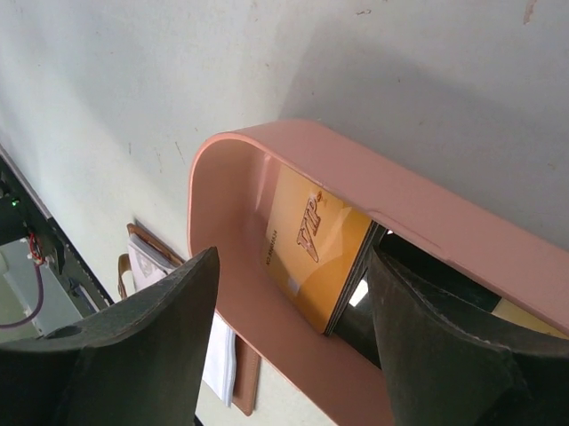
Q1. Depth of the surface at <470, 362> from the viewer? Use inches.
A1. 2.5 inches

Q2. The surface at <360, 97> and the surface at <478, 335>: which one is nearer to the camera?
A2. the surface at <478, 335>

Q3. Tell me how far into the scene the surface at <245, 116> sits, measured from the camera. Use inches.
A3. 7.6 inches

